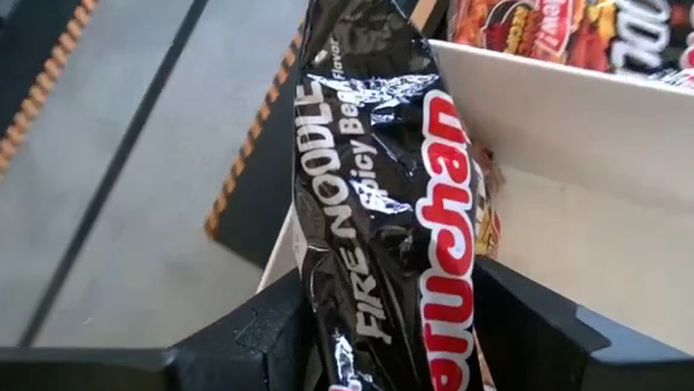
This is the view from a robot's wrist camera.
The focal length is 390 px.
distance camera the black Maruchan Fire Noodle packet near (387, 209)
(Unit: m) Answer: 0.08m
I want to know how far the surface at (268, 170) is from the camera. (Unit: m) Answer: 1.28m
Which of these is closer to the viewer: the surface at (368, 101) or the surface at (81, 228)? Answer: the surface at (368, 101)
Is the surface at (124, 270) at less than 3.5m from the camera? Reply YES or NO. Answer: YES
